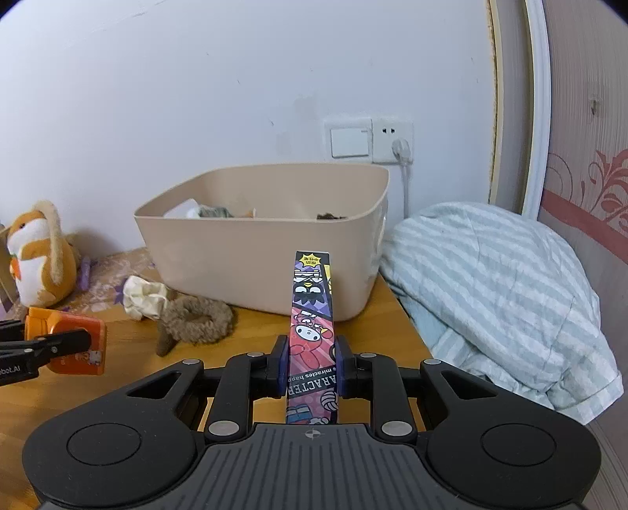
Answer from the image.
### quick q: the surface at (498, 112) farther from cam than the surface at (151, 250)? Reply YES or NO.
YES

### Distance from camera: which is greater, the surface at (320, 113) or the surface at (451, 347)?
surface at (320, 113)

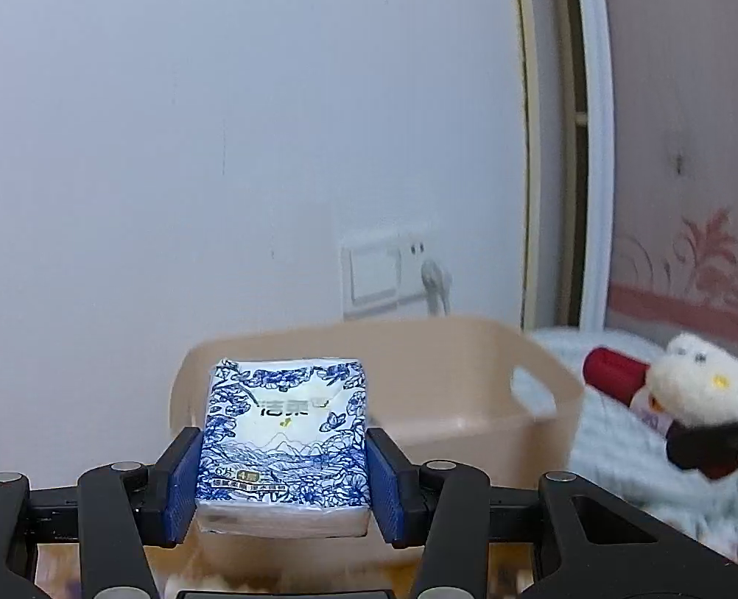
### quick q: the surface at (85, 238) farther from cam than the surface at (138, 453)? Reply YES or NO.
NO

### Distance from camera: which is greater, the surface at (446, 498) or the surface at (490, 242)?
surface at (490, 242)

